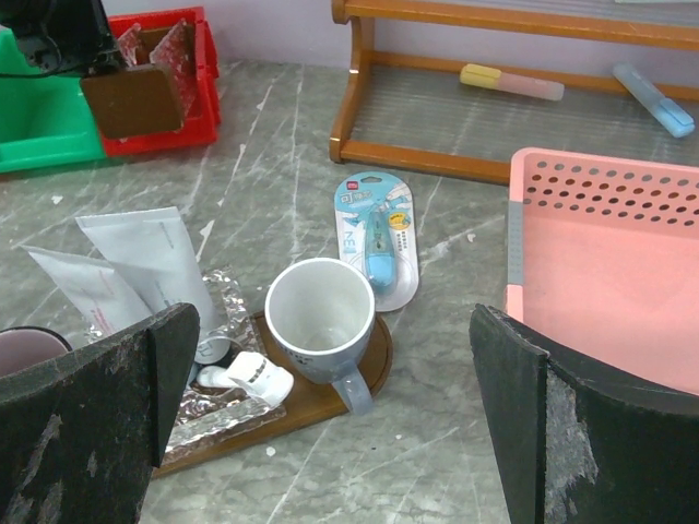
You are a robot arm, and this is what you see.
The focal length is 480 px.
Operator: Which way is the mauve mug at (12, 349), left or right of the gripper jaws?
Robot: Left, I think.
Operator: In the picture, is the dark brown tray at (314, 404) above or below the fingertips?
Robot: The dark brown tray at (314, 404) appears below the fingertips in the picture.
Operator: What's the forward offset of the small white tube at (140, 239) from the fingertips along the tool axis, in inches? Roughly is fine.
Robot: Around 3 inches to go.
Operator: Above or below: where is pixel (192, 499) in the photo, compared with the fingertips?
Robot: In the photo, pixel (192, 499) is below the fingertips.
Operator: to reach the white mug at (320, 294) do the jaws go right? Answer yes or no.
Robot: No.
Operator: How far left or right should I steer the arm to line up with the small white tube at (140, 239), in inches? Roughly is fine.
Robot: It's 4 inches left.
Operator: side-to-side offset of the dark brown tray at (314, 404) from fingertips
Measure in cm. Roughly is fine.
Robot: About 2 centimeters left.
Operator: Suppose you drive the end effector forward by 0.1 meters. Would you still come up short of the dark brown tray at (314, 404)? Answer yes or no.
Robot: No.
